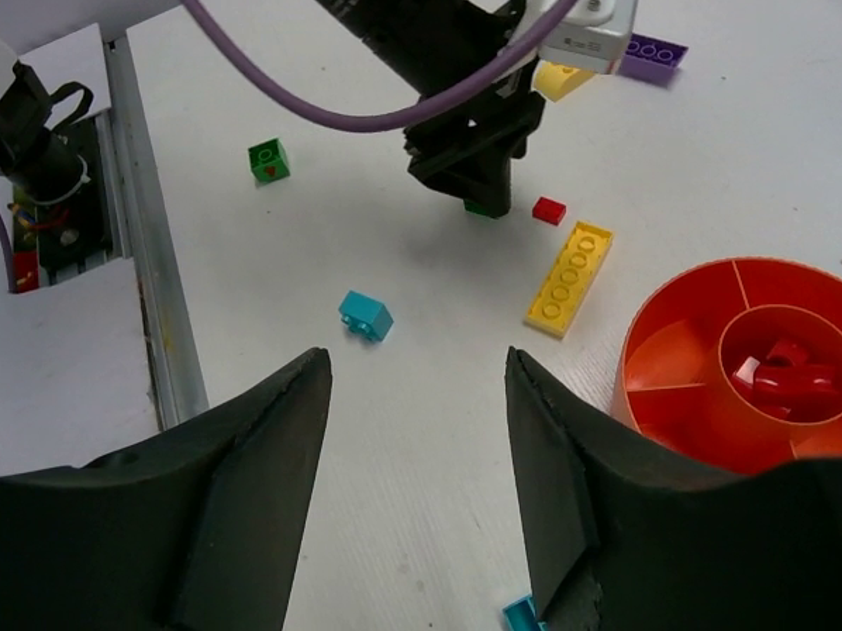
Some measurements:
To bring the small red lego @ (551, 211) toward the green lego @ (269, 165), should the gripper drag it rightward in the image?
no
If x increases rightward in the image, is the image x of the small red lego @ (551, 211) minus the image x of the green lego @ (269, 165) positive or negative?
positive
